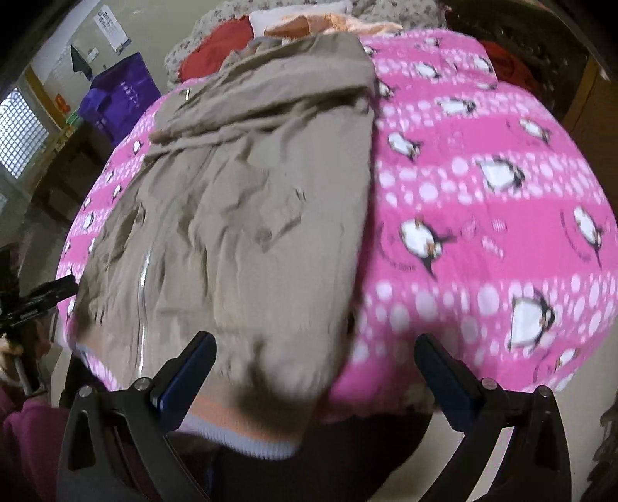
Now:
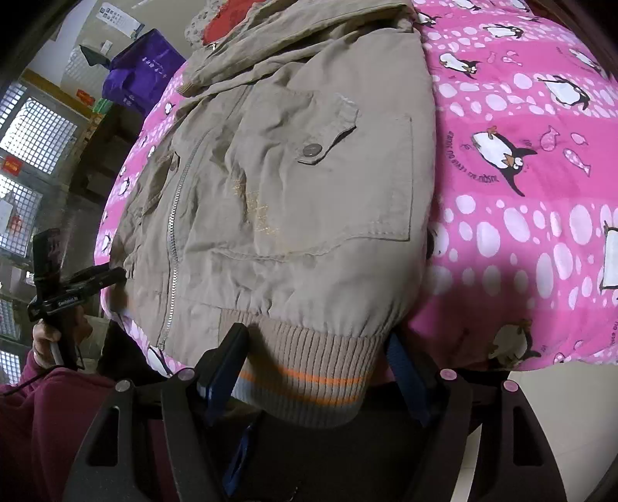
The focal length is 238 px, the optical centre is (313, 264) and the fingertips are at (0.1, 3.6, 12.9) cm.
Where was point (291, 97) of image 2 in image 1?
[250, 177]
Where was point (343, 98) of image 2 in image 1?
[294, 186]
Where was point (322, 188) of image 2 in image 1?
[269, 276]
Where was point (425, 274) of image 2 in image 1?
[346, 348]
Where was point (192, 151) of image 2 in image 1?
[160, 216]
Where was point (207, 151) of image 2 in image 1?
[174, 220]
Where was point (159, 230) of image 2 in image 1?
[130, 287]
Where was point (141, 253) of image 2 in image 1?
[113, 306]
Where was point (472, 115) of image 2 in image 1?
[404, 206]
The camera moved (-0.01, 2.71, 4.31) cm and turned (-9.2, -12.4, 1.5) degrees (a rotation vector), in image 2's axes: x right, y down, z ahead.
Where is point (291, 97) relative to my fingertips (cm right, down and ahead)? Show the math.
Match in image 1: (250, 177)
Lens distortion: too large to triangulate
Estimated depth: about 18.5 cm
Right of the camera: about -2.0 cm
Down from the camera: about -15.8 cm
Offset = (right, down, depth) - fingertips = (-2.0, -15.8, 18.5) - (0.1, 3.6, 12.9) = (-2.1, -19.4, 5.6) cm
Between the fingers? no
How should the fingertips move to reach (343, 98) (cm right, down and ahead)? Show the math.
Match in image 1: (294, 186)
Lens distortion: too large to triangulate
Estimated depth: about 16.0 cm
Right of the camera: about 2.5 cm
Down from the camera: about -13.6 cm
Offset = (right, down, depth) - fingertips = (2.5, -13.6, 16.0) - (0.1, 3.6, 12.9) = (2.4, -17.2, 3.1) cm
Between the fingers? no
